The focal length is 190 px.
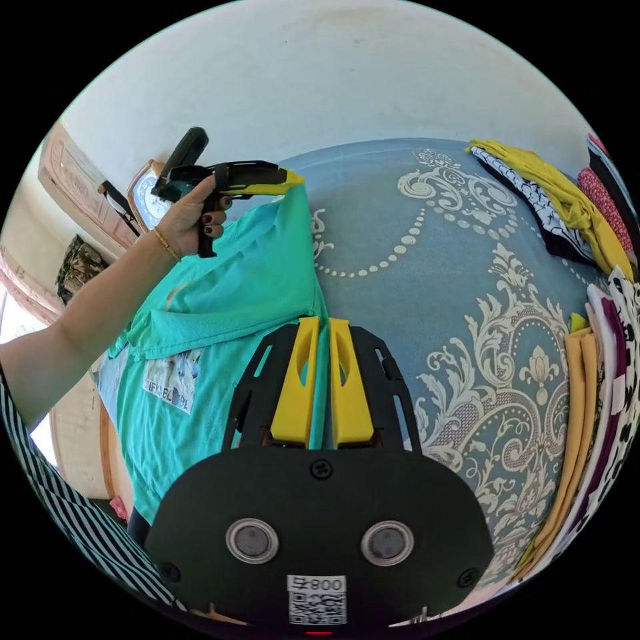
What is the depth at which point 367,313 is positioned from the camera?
8.43 inches

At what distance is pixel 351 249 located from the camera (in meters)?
0.261

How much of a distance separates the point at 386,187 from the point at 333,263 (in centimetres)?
21.1

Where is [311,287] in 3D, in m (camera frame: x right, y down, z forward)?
(-0.014, -0.048, 0.230)

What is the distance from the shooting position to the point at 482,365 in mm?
147

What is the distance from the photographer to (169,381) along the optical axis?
286 millimetres

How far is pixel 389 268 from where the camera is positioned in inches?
8.95

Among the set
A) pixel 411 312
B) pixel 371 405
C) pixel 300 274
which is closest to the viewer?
pixel 371 405

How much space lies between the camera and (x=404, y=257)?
0.742 feet

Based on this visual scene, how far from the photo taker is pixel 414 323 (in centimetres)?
19.0

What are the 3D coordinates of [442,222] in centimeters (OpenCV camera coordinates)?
(18.4, -15.8, 22.7)

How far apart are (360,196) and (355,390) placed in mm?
363

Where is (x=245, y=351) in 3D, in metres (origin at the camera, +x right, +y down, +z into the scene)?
(-0.107, 0.035, 0.243)

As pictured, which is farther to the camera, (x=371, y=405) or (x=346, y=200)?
(x=346, y=200)

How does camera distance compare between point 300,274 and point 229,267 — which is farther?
point 229,267

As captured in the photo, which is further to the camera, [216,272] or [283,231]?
[216,272]

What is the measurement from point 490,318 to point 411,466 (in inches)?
8.02

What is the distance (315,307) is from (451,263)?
184mm

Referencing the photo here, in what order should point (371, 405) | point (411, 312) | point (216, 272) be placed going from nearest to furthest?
1. point (371, 405)
2. point (411, 312)
3. point (216, 272)

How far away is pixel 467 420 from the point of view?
13.4 cm

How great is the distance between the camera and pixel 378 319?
207 millimetres

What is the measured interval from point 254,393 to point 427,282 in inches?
8.57

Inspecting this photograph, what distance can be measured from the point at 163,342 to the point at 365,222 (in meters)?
0.469
